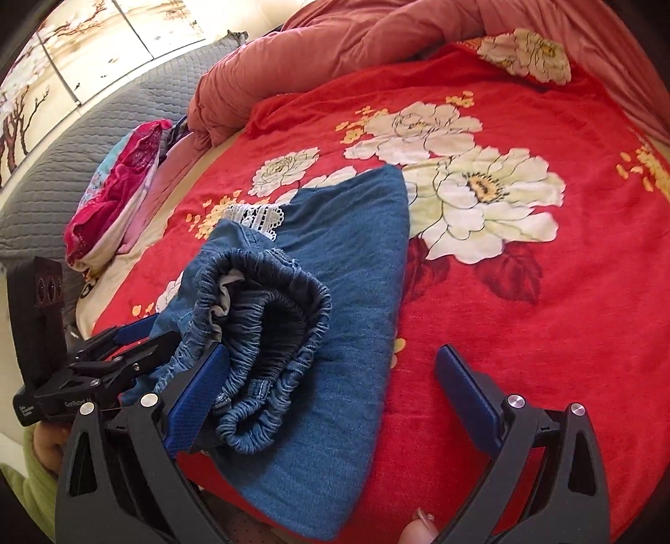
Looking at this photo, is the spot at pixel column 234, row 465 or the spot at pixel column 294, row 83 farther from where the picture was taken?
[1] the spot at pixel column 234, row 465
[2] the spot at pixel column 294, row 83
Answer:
[2]
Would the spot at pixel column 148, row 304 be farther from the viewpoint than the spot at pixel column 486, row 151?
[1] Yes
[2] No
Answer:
[1]
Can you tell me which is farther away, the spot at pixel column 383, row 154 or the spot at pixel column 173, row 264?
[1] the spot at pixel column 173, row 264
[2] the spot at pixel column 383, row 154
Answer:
[1]
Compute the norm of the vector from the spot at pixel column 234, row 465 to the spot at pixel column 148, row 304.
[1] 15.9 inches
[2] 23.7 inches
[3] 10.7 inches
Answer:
[3]
